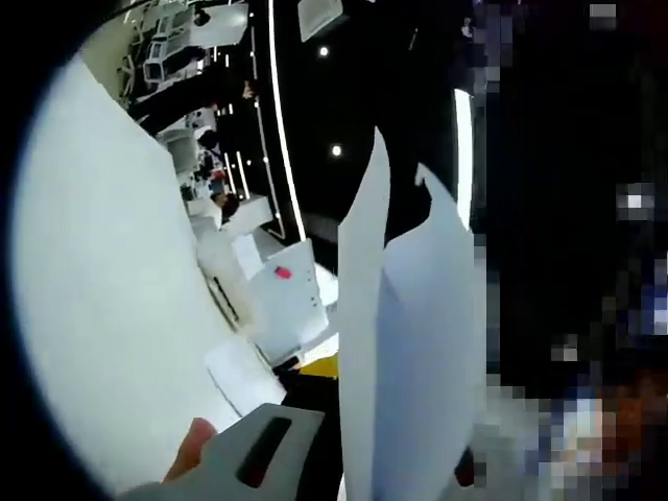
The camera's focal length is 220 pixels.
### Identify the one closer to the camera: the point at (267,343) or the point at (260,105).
Closer: the point at (267,343)

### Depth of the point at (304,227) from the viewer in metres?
It's about 4.52 metres away.

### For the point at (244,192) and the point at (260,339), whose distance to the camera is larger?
I think the point at (244,192).

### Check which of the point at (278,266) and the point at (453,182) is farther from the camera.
Farther: the point at (453,182)

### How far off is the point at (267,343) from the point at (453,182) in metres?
Roughly 2.26 metres.

